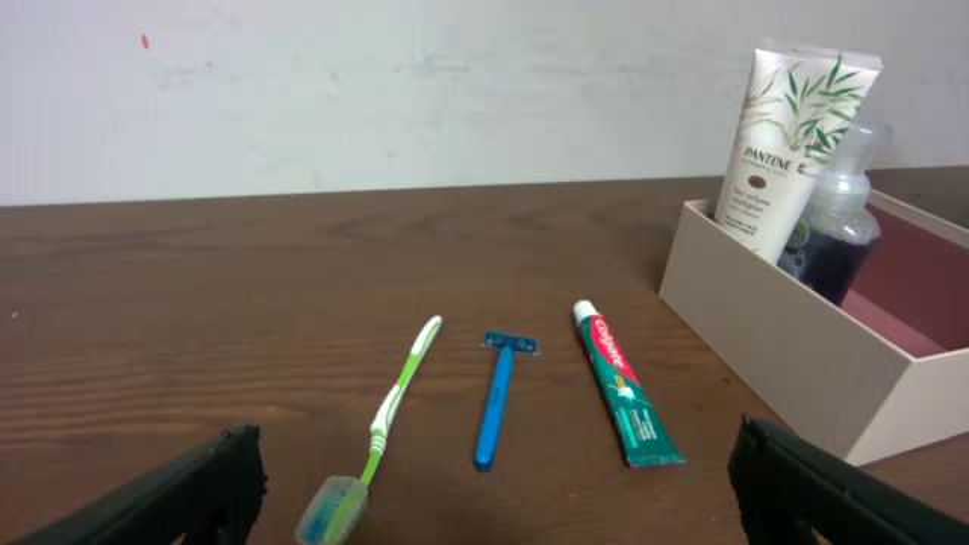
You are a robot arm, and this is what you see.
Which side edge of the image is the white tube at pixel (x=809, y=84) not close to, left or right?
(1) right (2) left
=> 2
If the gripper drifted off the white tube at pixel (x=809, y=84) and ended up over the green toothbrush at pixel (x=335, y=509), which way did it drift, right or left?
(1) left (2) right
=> 1
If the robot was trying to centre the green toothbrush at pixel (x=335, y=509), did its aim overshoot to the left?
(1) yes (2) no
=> 2
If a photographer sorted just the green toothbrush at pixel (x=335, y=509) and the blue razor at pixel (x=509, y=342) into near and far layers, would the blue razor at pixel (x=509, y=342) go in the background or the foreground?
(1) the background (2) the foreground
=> 1
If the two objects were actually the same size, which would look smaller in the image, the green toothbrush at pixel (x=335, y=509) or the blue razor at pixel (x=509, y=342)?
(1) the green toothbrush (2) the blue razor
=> 2
